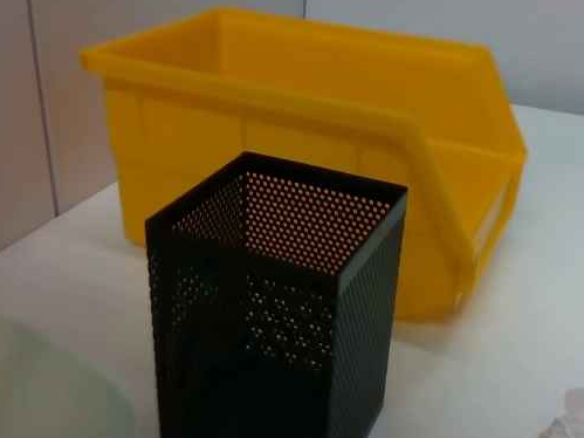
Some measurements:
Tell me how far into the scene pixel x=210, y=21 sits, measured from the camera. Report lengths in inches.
Somewhere near 18.2 inches.
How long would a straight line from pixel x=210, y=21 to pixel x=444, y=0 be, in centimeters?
My estimate is 33.8 centimeters.
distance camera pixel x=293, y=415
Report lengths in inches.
Somewhere near 9.6 inches.
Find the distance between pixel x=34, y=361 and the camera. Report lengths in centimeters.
The camera is 26.2 centimeters from pixel x=34, y=361.
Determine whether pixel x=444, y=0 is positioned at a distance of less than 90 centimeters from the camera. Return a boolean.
True
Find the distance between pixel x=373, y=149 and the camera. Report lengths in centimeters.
Its depth is about 32.2 centimeters.
